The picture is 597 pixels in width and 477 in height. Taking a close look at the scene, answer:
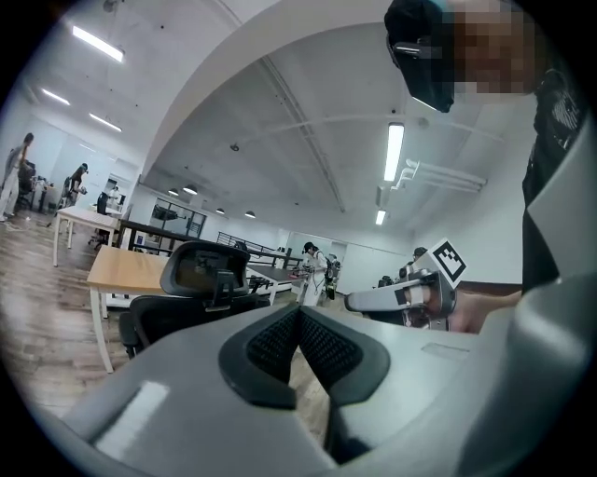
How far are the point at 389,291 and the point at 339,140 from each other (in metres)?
3.08

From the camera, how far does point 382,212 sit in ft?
11.74

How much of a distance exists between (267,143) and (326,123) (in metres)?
1.61

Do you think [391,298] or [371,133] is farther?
[371,133]

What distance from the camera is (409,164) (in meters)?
1.59

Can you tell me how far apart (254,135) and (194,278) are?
362.0 centimetres

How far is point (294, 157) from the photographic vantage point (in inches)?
133.02

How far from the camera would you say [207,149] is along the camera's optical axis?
359.2 cm

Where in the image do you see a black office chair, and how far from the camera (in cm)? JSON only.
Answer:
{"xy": [191, 291], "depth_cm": 36.6}

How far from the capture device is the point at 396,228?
4.92 metres

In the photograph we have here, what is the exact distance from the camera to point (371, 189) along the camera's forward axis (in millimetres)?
3734

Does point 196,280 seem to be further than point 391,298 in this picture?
Yes

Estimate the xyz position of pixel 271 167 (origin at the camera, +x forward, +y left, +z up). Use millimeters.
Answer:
(4059, 794, 2146)

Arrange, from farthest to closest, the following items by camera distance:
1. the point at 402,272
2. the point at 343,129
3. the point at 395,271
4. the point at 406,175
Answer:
the point at 395,271, the point at 343,129, the point at 406,175, the point at 402,272

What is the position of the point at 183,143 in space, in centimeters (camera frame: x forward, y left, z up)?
(324.0, 363.5, 298.3)

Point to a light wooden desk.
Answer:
(119, 268)

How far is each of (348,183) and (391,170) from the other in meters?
2.02

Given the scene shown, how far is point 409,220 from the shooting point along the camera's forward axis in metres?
4.09

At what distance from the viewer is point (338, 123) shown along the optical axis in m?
2.03
